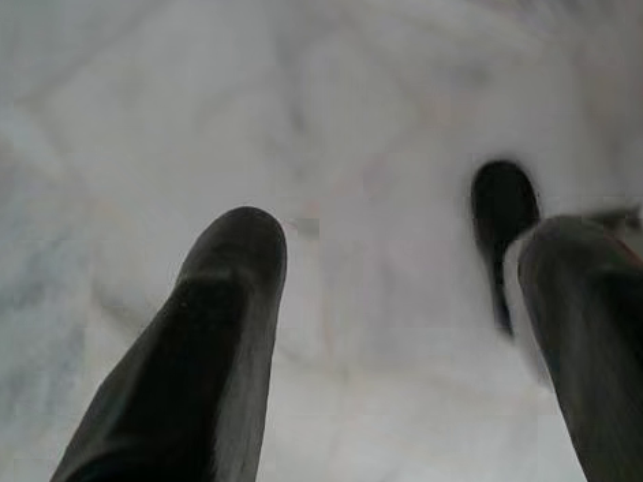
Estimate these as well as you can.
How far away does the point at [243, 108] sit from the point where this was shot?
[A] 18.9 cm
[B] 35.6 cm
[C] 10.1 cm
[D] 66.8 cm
[D] 66.8 cm
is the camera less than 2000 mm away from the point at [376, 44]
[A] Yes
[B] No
[A] Yes
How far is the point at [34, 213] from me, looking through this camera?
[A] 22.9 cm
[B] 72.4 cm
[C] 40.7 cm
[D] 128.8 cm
[B] 72.4 cm
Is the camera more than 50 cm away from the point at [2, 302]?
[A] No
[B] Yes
[B] Yes
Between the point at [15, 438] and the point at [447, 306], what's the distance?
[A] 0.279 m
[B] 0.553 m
[B] 0.553 m
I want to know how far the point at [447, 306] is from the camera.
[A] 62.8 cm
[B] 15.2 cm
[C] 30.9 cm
[A] 62.8 cm
